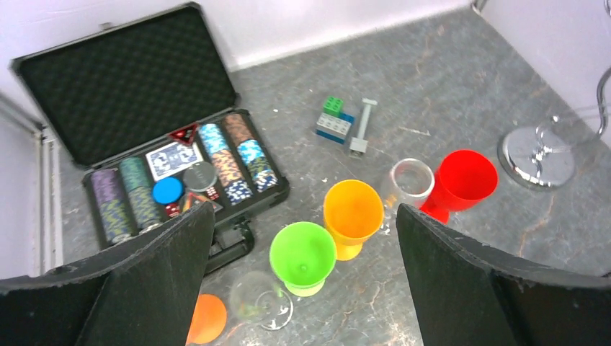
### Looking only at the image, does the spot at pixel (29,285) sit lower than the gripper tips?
yes

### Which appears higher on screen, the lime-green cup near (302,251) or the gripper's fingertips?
the gripper's fingertips

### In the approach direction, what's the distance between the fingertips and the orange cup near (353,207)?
about 18.0 centimetres

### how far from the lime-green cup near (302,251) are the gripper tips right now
about 31.9 centimetres

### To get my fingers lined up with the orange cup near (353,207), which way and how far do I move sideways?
right by 6.8 centimetres

